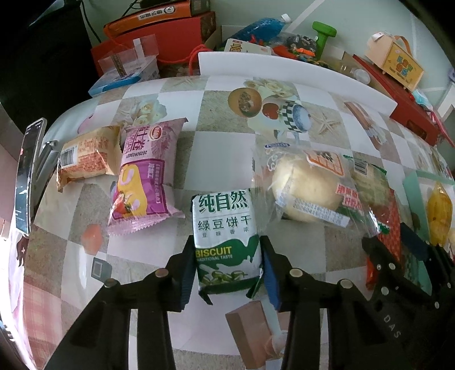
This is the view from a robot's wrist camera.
Input: Is it wrong to say that the white-and-green mung bean biscuit packet at column 225, row 221 sits right of the pink packet at column 144, row 176 from the camera's point of view?
[A] no
[B] yes
Output: [A] no
Input: On a centred gripper, which side is a bumper pad against the pink packet at column 144, row 176 least needed, left or right?
[A] right
[B] left
Output: [A] right
Input: Suppose the picture is shown in a mirror. Does the orange packet at column 85, row 157 then appear on the left?
[A] no
[B] yes
Output: [A] no
